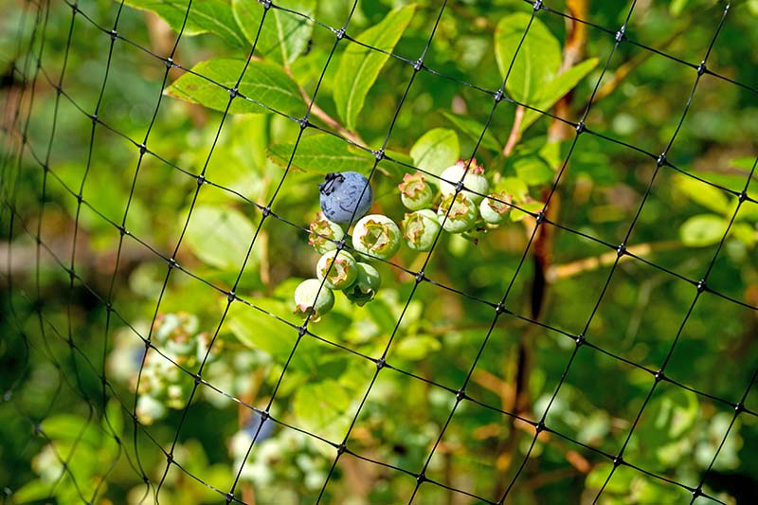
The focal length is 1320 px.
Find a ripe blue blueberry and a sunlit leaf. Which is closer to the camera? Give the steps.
Ripe blue blueberry: pixel (345, 196), depth ≈ 33.4 cm
Sunlit leaf: pixel (220, 237), depth ≈ 43.5 cm
Depths: 33.4 < 43.5
Closer to the camera: ripe blue blueberry
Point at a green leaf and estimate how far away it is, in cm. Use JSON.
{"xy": [250, 86], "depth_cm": 35.3}
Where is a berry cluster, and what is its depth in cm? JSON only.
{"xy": [386, 231], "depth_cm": 32.6}
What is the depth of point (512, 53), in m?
0.381
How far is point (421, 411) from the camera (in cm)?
53.0
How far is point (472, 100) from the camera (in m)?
0.484
